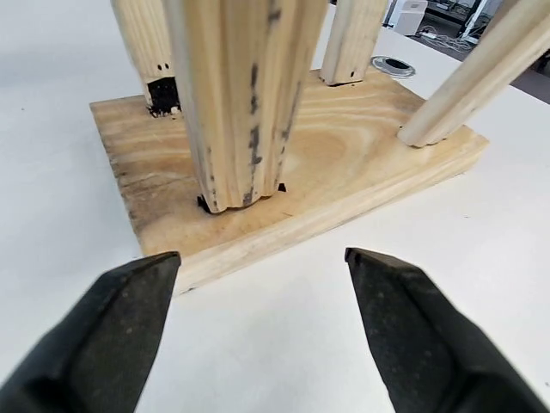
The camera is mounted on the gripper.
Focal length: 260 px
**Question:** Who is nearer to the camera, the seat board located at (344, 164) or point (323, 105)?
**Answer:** The seat board located at (344, 164)

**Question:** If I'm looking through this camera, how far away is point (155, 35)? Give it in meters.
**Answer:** 0.156m

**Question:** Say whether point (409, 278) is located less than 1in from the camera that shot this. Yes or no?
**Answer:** No

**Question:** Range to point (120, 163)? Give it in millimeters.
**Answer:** 155mm

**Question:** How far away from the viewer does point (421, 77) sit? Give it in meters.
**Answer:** 0.342m

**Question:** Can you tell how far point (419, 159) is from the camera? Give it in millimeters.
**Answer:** 192mm

